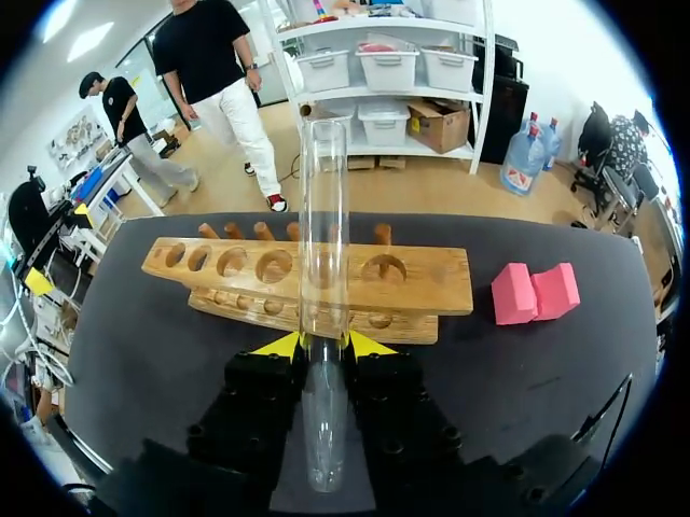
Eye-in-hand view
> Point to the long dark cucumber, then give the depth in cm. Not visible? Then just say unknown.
unknown
